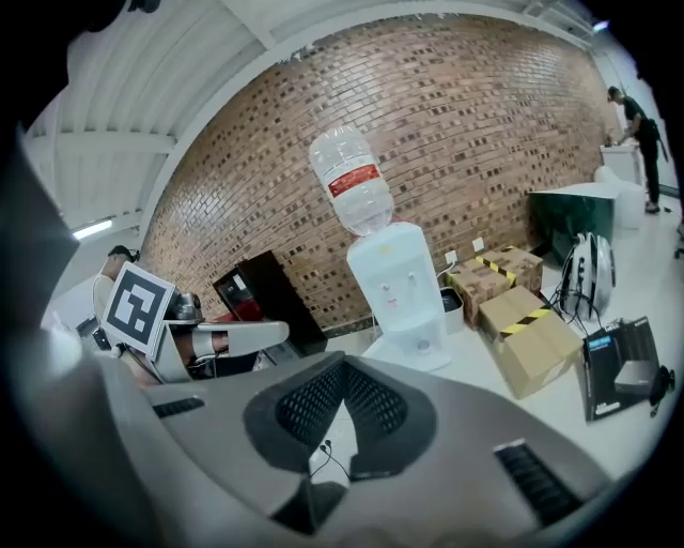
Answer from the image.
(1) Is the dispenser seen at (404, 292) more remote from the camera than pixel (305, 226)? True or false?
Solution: false
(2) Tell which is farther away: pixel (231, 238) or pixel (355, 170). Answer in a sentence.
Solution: Pixel (231, 238), it's more distant.
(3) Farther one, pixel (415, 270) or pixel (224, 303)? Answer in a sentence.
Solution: That's pixel (224, 303).
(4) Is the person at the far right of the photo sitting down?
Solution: No, the person is standing.
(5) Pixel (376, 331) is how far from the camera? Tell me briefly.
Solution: 50.9 in or so.
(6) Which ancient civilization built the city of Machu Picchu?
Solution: The Inca built Machu Picchu.
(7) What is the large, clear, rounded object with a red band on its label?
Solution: a water bottle
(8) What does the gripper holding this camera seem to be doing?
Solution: approaching a water dispenser
